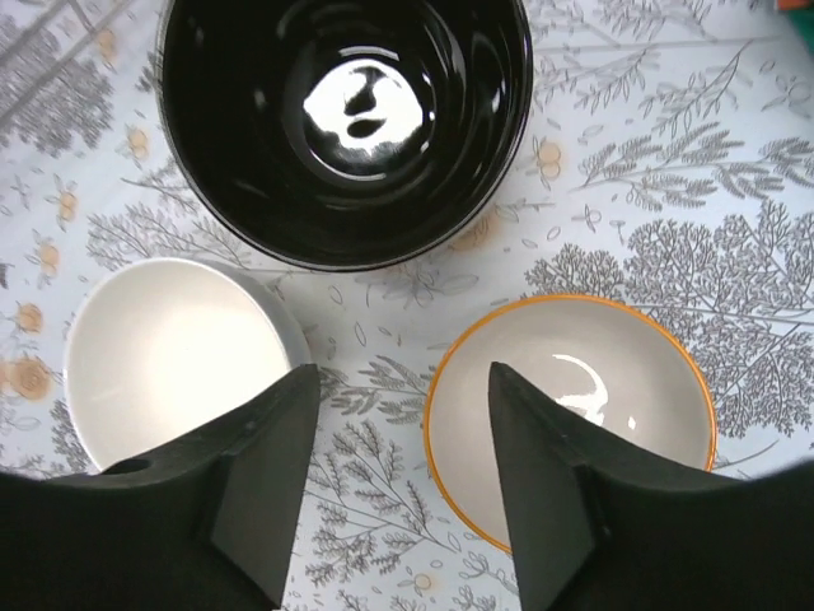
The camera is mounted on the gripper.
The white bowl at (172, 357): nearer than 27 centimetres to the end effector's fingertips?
Yes
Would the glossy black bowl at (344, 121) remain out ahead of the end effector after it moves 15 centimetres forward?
No
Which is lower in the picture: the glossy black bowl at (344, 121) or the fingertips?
In the picture, the fingertips appear lower than the glossy black bowl at (344, 121).
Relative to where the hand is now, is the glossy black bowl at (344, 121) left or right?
From what I can see, left.
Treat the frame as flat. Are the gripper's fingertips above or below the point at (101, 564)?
The gripper's fingertips appear above the point at (101, 564) in the frame.
